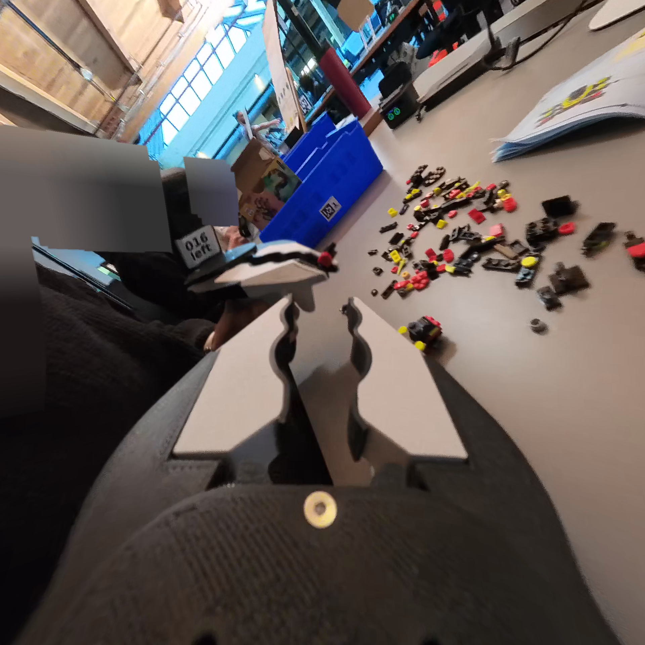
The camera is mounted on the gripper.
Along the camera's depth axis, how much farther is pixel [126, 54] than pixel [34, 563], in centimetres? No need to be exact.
approximately 380 cm
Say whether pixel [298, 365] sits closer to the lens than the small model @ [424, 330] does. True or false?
false
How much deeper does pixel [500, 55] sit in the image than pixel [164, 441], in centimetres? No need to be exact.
approximately 37 cm
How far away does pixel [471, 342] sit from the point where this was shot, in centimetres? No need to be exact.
approximately 19 cm
